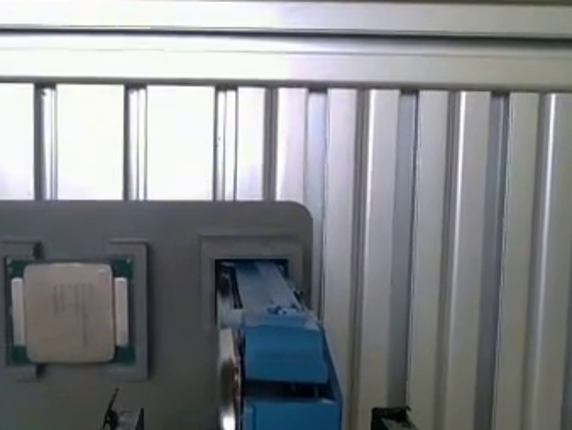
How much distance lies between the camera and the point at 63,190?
0.281 metres

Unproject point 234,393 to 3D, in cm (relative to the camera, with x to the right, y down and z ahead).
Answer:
(-1.2, 4.0, 14.9)

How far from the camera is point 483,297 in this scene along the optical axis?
1.020 ft

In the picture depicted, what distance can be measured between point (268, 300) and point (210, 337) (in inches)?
4.31

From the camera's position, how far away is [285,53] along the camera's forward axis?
29.1cm

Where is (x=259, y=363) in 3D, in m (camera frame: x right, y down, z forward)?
(-0.006, 0.032, 0.145)

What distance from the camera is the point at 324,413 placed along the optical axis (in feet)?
0.464

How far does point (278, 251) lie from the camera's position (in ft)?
0.921

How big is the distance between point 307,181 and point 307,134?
0.067ft

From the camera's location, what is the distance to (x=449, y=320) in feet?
1.013

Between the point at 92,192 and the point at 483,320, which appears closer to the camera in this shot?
the point at 92,192

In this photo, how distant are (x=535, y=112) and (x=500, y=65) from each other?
1.04 inches

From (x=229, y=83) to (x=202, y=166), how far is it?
0.038 meters

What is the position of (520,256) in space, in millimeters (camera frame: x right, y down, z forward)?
(103, 19, 312)

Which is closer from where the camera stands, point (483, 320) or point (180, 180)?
point (180, 180)

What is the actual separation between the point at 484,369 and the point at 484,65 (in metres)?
0.135

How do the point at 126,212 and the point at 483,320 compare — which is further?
the point at 483,320

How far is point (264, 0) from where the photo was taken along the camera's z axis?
29.0 centimetres

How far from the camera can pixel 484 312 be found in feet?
1.021

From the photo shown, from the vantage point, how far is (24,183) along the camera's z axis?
27.8 cm

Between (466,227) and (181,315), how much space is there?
13.1 centimetres
